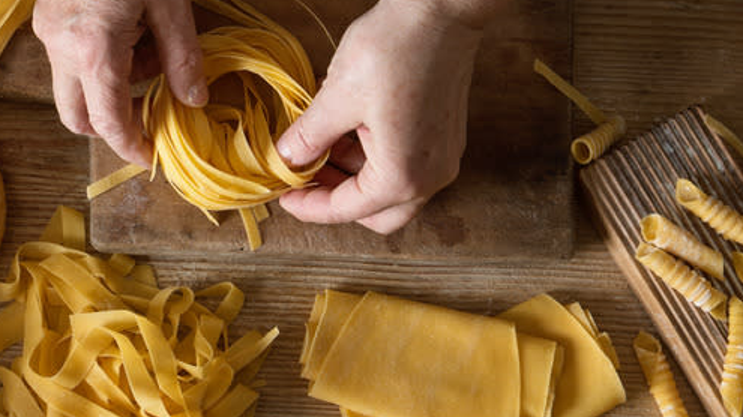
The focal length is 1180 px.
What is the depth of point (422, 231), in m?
0.643
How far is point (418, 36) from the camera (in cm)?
51.8
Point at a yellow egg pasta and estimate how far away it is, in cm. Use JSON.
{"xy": [667, 395], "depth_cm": 65.9}
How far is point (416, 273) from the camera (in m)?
0.676
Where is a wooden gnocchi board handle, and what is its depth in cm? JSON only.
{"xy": [698, 341], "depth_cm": 64.4}
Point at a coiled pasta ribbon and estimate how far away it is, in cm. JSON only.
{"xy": [242, 131], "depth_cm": 60.4}
